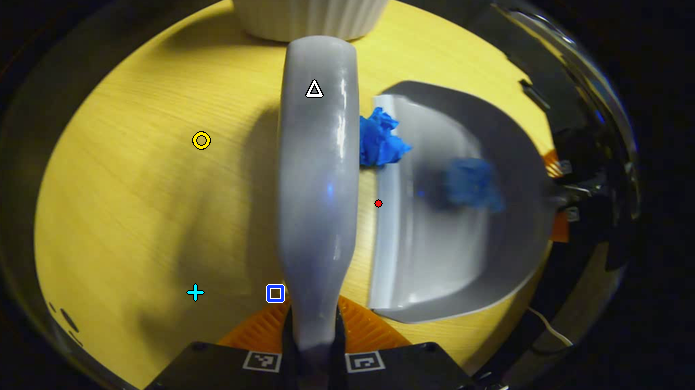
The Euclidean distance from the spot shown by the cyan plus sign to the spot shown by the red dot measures 15.5 cm.
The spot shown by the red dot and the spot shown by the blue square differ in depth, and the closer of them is the spot shown by the blue square.
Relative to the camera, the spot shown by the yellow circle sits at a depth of 12.6 cm.
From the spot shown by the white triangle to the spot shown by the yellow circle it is 10.6 cm.
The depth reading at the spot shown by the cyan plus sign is 11.3 cm.
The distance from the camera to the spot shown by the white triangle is 7.4 cm.
